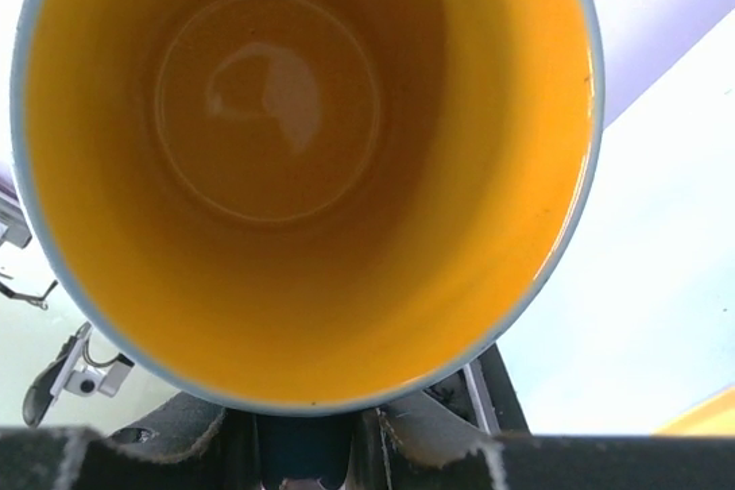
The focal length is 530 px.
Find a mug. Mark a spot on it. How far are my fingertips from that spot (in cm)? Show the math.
Where the fingertips would meet: at (305, 332), depth ≈ 14.9 cm
Mug: at (305, 164), depth ≈ 15.0 cm
Forward = object depth - fingertip depth = 15.0 - 14.9 = 0.1 cm
Right of the fingertips ≈ 0.0 cm
Down from the fingertips ≈ -4.8 cm
Total distance = sqrt(forward^2 + right^2 + down^2) = sqrt(0.1^2 + 0.0^2 + (-4.8)^2) = 4.8 cm
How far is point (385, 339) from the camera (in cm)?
9.3
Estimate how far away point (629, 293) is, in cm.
47.6
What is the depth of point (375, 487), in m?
0.071
